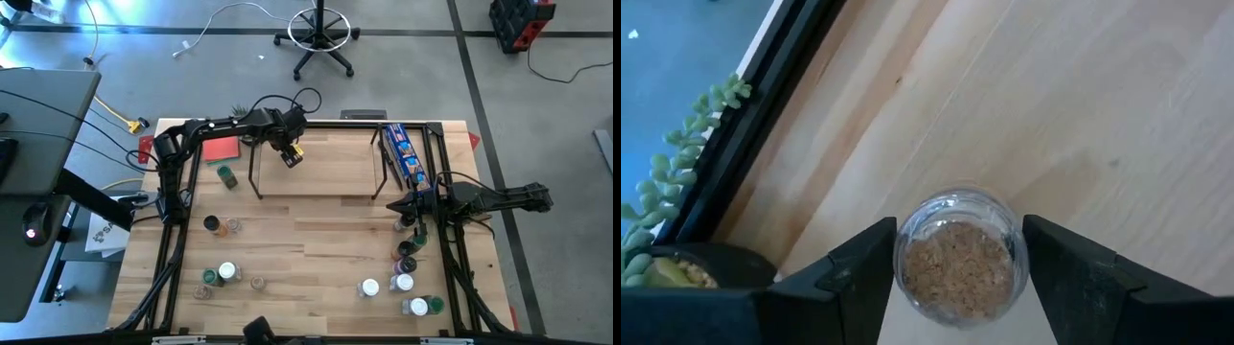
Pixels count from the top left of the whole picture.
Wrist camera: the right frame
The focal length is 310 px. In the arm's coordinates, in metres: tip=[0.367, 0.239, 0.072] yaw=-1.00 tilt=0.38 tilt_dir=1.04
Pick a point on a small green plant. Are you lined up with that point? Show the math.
Small green plant: pixel (678, 192)
Where the gripper would land: (958, 229)
Offset right in the image ≈ -0.174 m
Offset up in the image ≈ 0.010 m
Image right, in the arm's axes = (cos(yaw), sin(yaw)) = (cos(-1.00), sin(-1.00)) = (0.540, -0.841)
Image up, in the arm's axes = (-sin(yaw), cos(yaw)) = (0.841, 0.540)
Move = offset right · image right + offset up · image up = -0.174 · (0.540, -0.841) + 0.010 · (0.841, 0.540) = (-0.086, 0.152) m
New position = tip + move = (0.367, 0.239) + (-0.086, 0.152) = (0.281, 0.391) m
Distance to move = √((-0.086)² + 0.152²) = 0.175 m
Lined up (within 0.02 m)? 0.175 ≥ 0.02, so no
